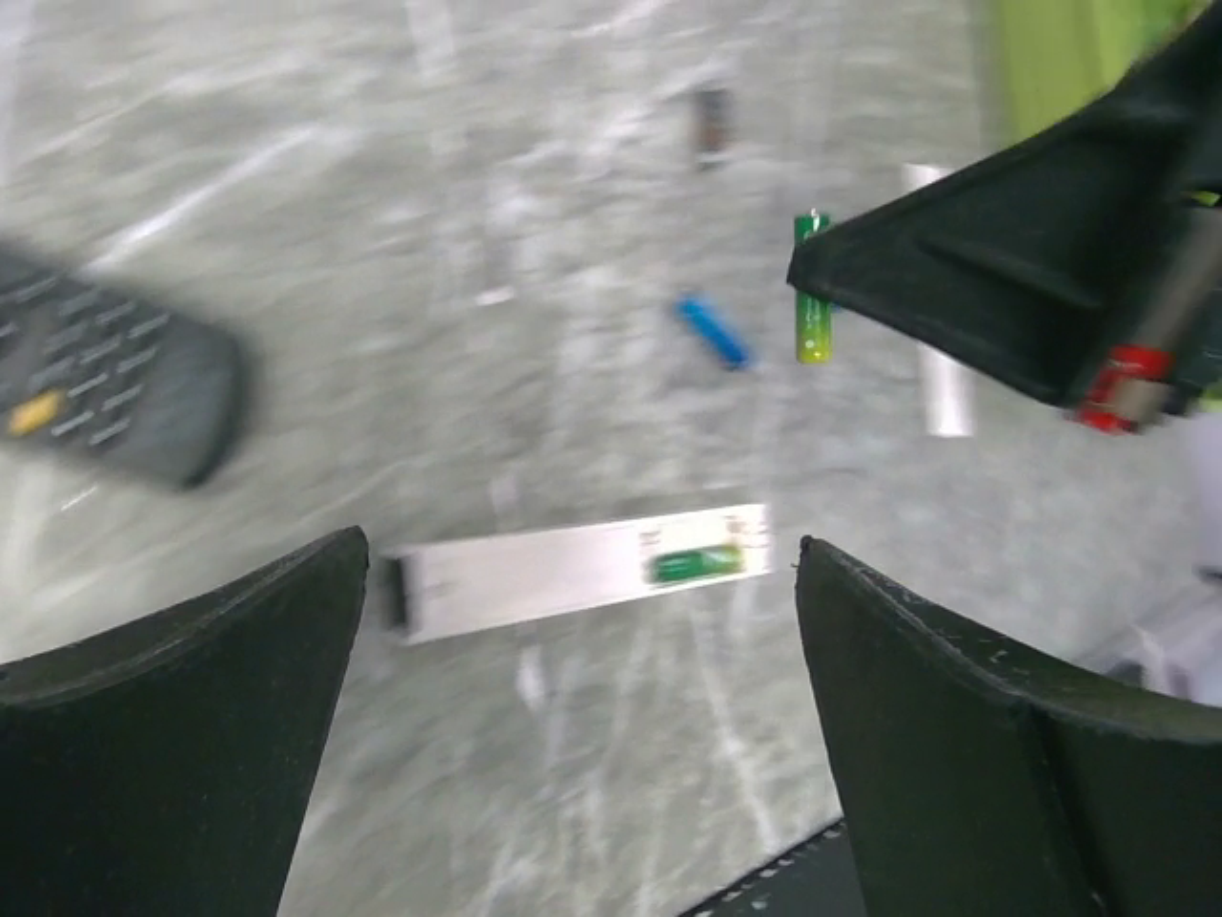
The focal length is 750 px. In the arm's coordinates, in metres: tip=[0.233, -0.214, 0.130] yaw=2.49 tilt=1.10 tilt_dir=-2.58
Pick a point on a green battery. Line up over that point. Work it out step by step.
Green battery: at (722, 558)
Spot straight below the gripper: (411, 547)
Offset right in the image ~ 0.126 m
Offset up in the image ~ -0.003 m
Image right, in the arm's axes = (cos(yaw), sin(yaw)) = (cos(2.49), sin(2.49)) = (-0.795, 0.606)
Image up, in the arm's axes = (-sin(yaw), cos(yaw)) = (-0.606, -0.795)
Move = offset right * image right + offset up * image up = 0.126 * (-0.795, 0.606) + (-0.003) * (-0.606, -0.795) = (-0.098, 0.079) m
Goal = tip + move = (0.233, -0.214) + (-0.098, 0.079) = (0.135, -0.135) m
Length of the move = sqrt((-0.098)**2 + 0.079**2) = 0.126 m
Lined up before the move (within 0.02 m)? 0.126 >= 0.02, so no
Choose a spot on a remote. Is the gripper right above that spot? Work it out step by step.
Remote: at (121, 383)
Spot straight below the gripper: (411, 547)
Offset right in the image ~ -0.079 m
Offset up in the image ~ 0.041 m
Image right, in the arm's axes = (cos(yaw), sin(yaw)) = (cos(2.49), sin(2.49)) = (-0.795, 0.606)
Image up, in the arm's axes = (-sin(yaw), cos(yaw)) = (-0.606, -0.795)
Move = offset right * image right + offset up * image up = -0.079 * (-0.795, 0.606) + 0.041 * (-0.606, -0.795) = (0.038, -0.080) m
Goal = tip + move = (0.233, -0.214) + (0.038, -0.080) = (0.271, -0.294) m
Length of the move = sqrt(0.038**2 + (-0.080)**2) = 0.089 m
Lined up (within 0.02 m)? 0.089 >= 0.02, so no
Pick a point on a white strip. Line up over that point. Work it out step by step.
White strip: at (478, 583)
Spot straight below the gripper: (411, 547)
Offset right in the image ~ 0.022 m
Offset up in the image ~ -0.011 m
Image right, in the arm's axes = (cos(yaw), sin(yaw)) = (cos(2.49), sin(2.49)) = (-0.795, 0.606)
Image up, in the arm's axes = (-sin(yaw), cos(yaw)) = (-0.606, -0.795)
Move = offset right * image right + offset up * image up = 0.022 * (-0.795, 0.606) + (-0.011) * (-0.606, -0.795) = (-0.011, 0.022) m
Goal = tip + move = (0.233, -0.214) + (-0.011, 0.022) = (0.222, -0.192) m
Length of the move = sqrt((-0.011)**2 + 0.022**2) = 0.025 m
Lined up before the move (within 0.02 m)? 0.025 >= 0.02, so no
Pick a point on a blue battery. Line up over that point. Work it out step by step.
Blue battery: at (694, 310)
Spot straight below the gripper: (411, 547)
Offset right in the image ~ 0.119 m
Offset up in the image ~ 0.100 m
Image right, in the arm's axes = (cos(yaw), sin(yaw)) = (cos(2.49), sin(2.49)) = (-0.795, 0.606)
Image up, in the arm's axes = (-sin(yaw), cos(yaw)) = (-0.606, -0.795)
Move = offset right * image right + offset up * image up = 0.119 * (-0.795, 0.606) + 0.100 * (-0.606, -0.795) = (-0.155, -0.007) m
Goal = tip + move = (0.233, -0.214) + (-0.155, -0.007) = (0.078, -0.221) m
Length of the move = sqrt((-0.155)**2 + (-0.007)**2) = 0.155 m
Lined up before the move (within 0.02 m)? 0.155 >= 0.02, so no
